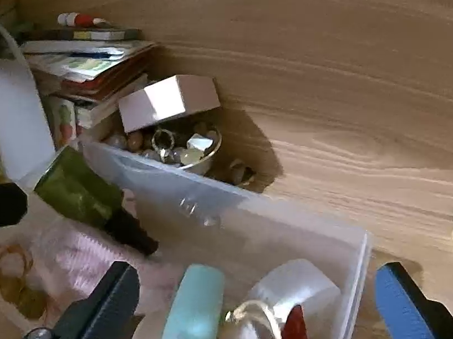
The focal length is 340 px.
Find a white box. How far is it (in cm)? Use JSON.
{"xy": [178, 96], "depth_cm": 27.9}
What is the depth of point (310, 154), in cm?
35.4
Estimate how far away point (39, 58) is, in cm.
26.4
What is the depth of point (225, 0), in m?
0.289
